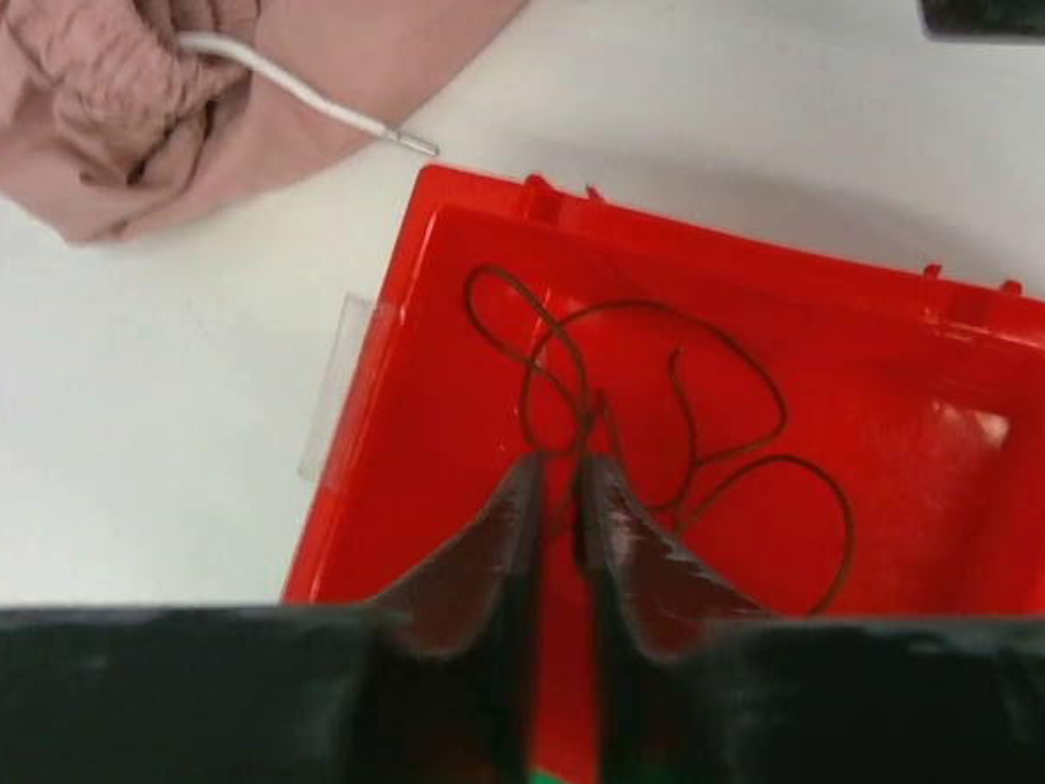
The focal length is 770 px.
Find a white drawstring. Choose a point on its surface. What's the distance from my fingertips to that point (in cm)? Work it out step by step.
Where the fingertips would meet: at (563, 465), depth ~ 14.9 cm
White drawstring: at (308, 101), depth ~ 25.8 cm
Ahead = object depth - fingertip depth = 25.8 - 14.9 = 10.9 cm
Right of the fingertips ~ -8.8 cm
Down from the fingertips ~ -11.0 cm
Distance = sqrt(ahead**2 + right**2 + down**2) = sqrt(10.9**2 + (-8.8)**2 + (-11.0)**2) = 17.8 cm
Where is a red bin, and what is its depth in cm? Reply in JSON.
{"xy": [733, 244], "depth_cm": 15.8}
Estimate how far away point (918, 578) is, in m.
0.208
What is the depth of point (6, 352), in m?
0.330
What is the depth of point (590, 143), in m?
0.251
